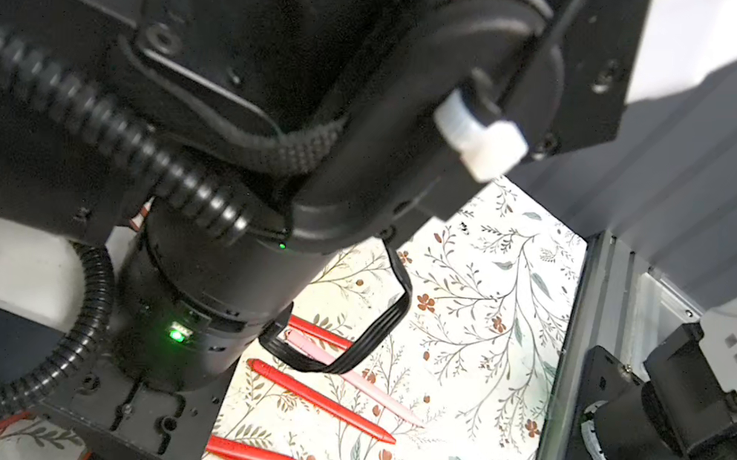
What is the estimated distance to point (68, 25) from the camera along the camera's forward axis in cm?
9.1

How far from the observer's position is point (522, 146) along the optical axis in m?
0.085

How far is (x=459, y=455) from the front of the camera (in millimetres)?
355

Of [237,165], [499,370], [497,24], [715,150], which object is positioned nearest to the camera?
[497,24]

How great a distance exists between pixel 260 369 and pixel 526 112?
27.6cm

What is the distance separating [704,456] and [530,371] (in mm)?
137

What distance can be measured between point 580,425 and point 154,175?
1.407 ft

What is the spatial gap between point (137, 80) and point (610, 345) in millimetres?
539

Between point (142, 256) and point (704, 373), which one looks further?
point (704, 373)

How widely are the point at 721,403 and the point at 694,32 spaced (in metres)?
0.318

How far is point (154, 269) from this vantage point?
0.470 ft

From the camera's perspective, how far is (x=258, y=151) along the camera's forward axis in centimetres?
9.3

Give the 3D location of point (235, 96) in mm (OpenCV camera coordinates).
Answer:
(-26, -23, 98)

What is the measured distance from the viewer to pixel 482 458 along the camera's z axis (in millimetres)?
362

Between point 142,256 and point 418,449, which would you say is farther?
point 418,449

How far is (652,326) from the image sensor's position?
581 mm

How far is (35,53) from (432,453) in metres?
0.330

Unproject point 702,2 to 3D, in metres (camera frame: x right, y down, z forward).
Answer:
(0.049, -0.031, 0.083)

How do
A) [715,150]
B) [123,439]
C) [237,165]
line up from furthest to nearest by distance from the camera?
[715,150]
[123,439]
[237,165]

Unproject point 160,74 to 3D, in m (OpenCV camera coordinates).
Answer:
(-0.039, -0.026, 0.094)

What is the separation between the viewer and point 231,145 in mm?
94

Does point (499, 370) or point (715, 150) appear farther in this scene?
point (715, 150)

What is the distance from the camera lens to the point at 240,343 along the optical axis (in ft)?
0.540
